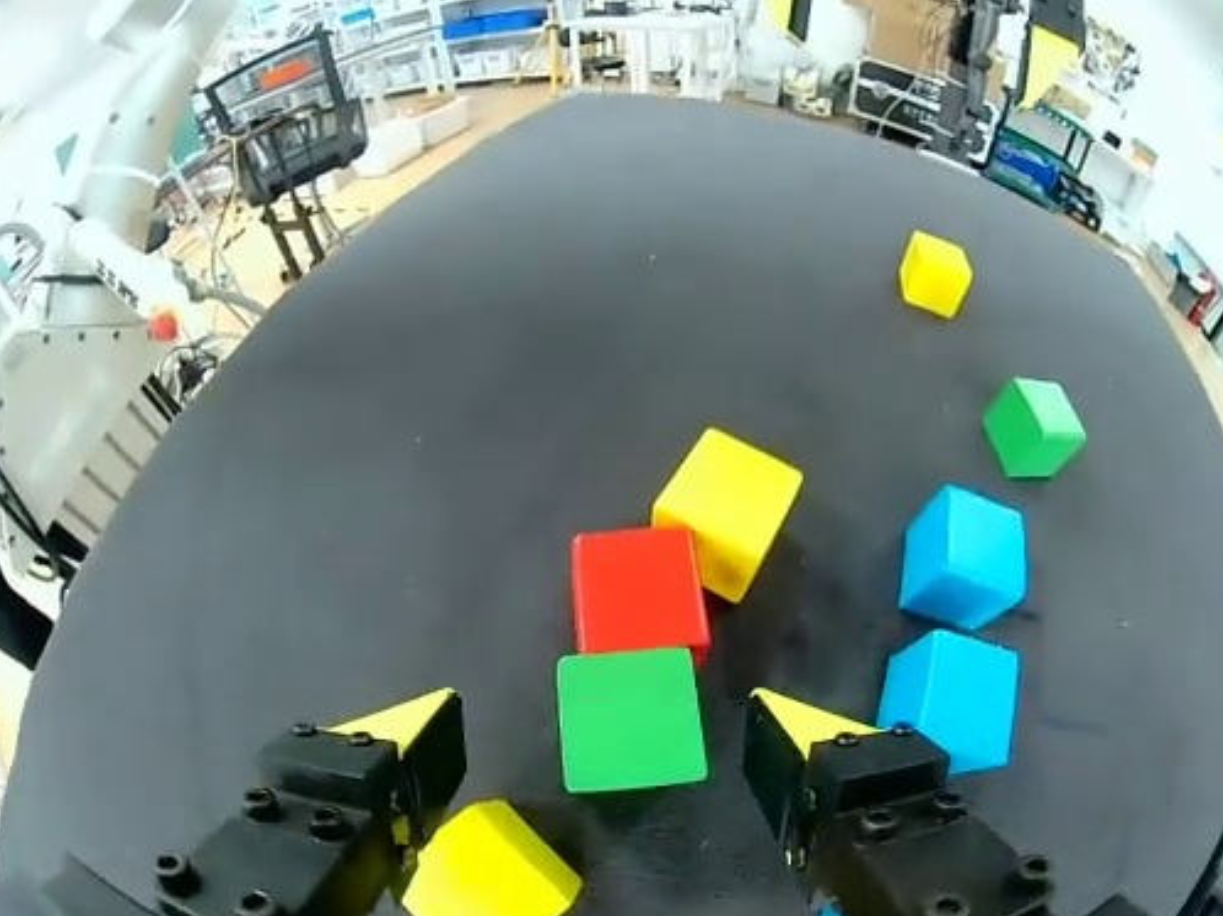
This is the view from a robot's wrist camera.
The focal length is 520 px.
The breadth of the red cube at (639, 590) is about 30 millimeters.
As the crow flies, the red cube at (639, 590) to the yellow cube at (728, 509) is 31 millimeters.
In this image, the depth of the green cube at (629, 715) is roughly 104 millimeters.
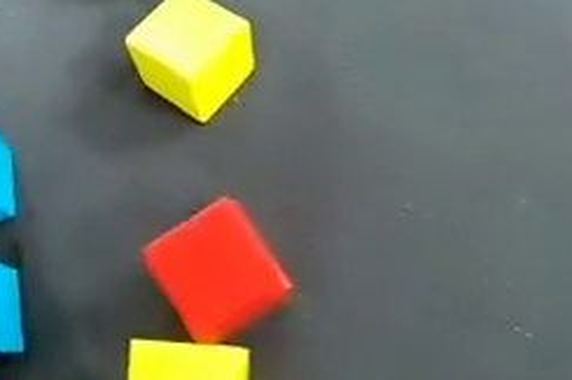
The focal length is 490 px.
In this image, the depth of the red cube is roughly 132 millimeters.
